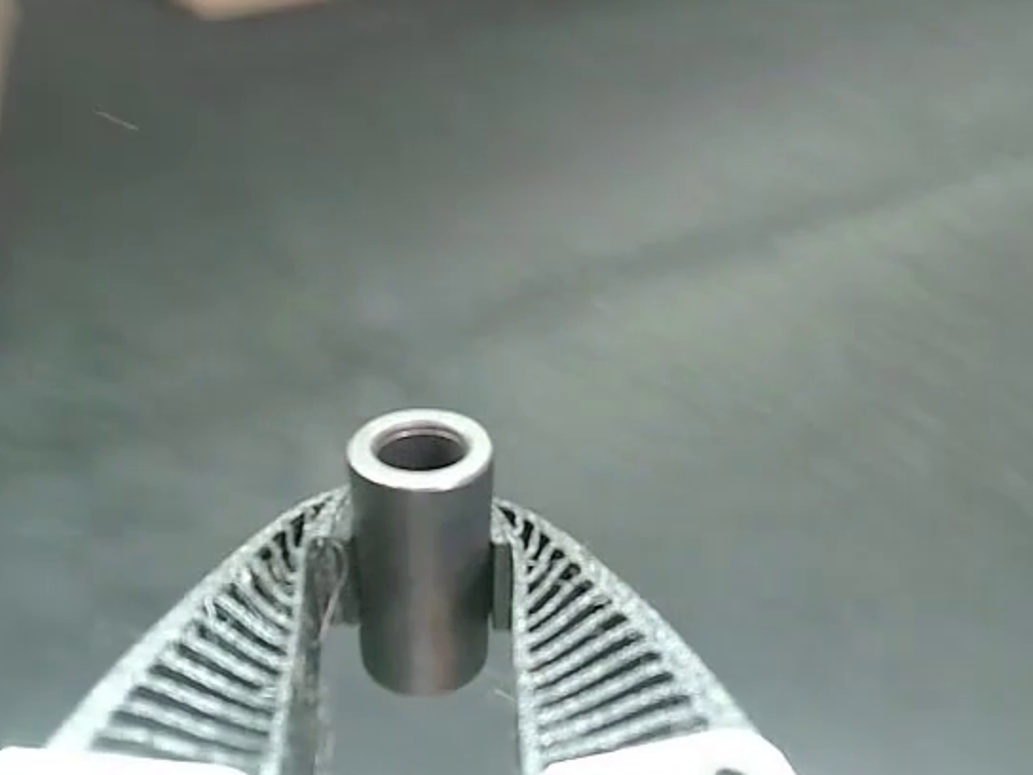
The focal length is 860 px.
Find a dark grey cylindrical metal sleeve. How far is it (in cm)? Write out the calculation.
Position in the image: (430, 623)
Edges: (420, 411), (420, 694)
Span in the image = 694 - 411 = 283 px
Real span ≈ 4.2 cm
Distance from the camera = focal length · real span / span in the image = 860 · 4.2 / 283 = 12.8 cm
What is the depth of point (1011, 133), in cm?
29.3
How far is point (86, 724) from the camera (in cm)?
8.3
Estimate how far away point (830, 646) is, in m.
0.203
